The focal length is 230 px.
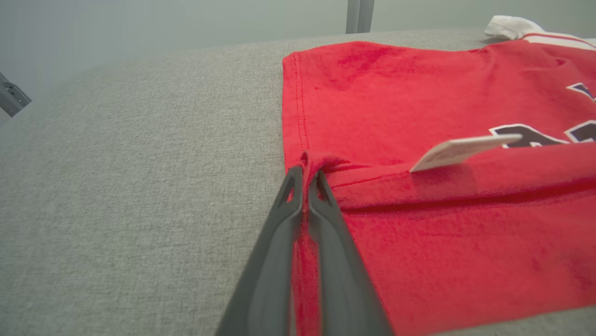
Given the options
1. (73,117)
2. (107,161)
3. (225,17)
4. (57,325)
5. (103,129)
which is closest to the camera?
(57,325)

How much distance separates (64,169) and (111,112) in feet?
0.227

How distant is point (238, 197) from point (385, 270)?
8.9 cm

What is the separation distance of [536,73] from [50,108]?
1.584 ft

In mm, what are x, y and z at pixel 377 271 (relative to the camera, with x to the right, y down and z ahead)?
(39, 52, 108)

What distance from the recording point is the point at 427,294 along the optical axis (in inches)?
3.98

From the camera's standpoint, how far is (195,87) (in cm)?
22.6

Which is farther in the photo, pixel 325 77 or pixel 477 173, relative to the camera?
pixel 325 77

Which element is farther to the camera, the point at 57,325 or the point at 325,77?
the point at 325,77

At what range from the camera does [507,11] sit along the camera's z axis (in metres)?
0.583

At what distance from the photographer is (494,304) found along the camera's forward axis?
97 millimetres

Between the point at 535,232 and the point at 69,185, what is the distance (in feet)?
0.958

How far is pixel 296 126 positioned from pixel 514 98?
0.178 meters

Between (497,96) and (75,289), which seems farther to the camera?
(497,96)

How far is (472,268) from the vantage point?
10.6 centimetres

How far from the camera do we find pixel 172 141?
17.5cm

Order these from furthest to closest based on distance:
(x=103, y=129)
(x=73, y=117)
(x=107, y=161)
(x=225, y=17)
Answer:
(x=225, y=17) → (x=73, y=117) → (x=103, y=129) → (x=107, y=161)

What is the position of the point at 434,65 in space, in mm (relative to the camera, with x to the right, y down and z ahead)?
(125, -88, 202)

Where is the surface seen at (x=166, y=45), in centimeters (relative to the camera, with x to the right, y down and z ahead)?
(-34.1, -30.6, 58.4)

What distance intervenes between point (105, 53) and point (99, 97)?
0.505 m

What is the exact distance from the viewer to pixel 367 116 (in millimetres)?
174

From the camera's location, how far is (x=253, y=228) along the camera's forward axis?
125 millimetres

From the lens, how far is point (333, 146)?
0.155 m
